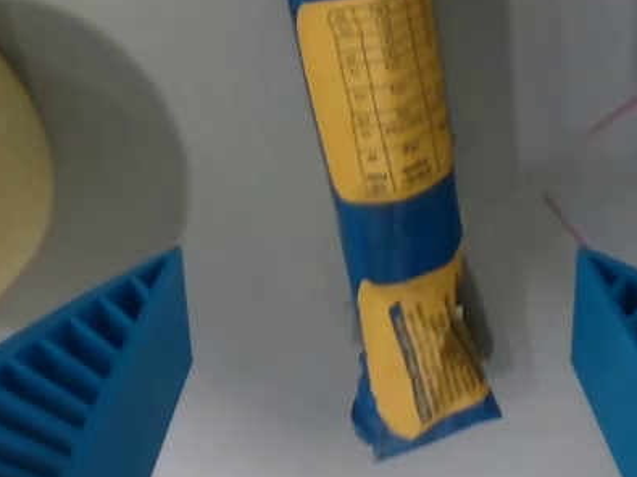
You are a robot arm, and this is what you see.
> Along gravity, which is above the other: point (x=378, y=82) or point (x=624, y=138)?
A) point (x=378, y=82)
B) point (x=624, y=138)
A) point (x=378, y=82)
